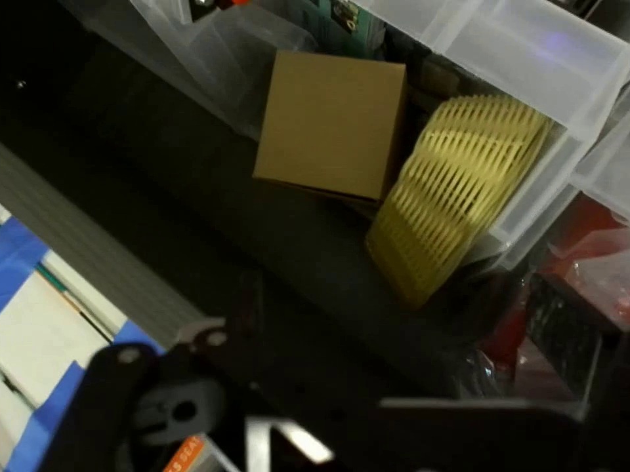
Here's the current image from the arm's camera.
Tell me how far into the scene the cardboard box @ column 331, row 124 sits, measured from the camera. Measure in cm. About 36.2 cm
Which is further off, the spot at column 224, row 92 or the spot at column 443, row 54? The spot at column 224, row 92
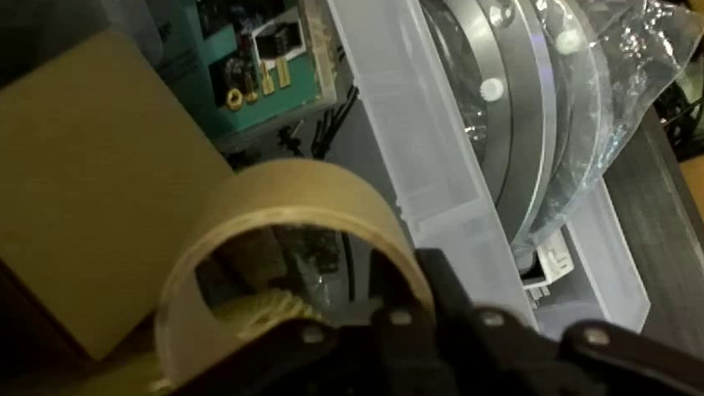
Tell me how far into the scene the spot at column 501, row 298 sits, measured from the camera. Measure in cm. About 22.3 cm
Which is further off, the brown cardboard box @ column 74, row 191 or the tan cardboard roll @ column 300, row 191? The brown cardboard box
